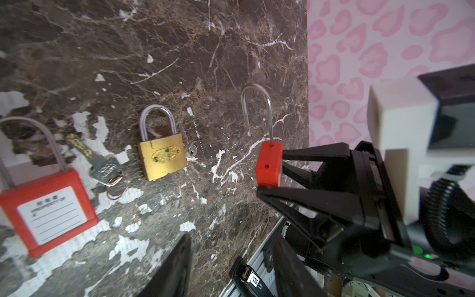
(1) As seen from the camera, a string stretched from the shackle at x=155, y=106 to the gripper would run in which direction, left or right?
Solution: right
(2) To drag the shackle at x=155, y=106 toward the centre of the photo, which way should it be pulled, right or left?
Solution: right
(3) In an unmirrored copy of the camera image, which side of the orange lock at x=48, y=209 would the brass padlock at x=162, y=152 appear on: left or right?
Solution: right
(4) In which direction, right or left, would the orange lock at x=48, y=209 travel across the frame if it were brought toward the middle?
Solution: right
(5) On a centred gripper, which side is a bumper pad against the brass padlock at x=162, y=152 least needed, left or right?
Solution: right
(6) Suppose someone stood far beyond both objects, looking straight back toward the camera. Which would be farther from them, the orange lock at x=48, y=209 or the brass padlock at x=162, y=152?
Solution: the orange lock
